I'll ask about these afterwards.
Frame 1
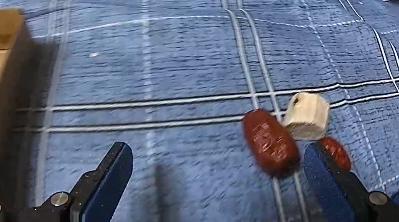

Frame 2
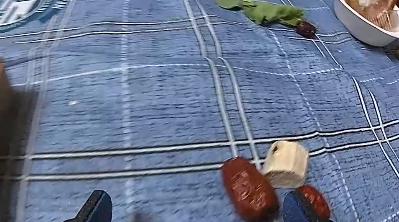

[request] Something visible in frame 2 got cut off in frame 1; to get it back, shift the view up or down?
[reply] Up.
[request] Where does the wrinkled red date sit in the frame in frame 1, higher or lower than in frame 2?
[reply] Higher.
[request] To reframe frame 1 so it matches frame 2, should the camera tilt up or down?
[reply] Up.
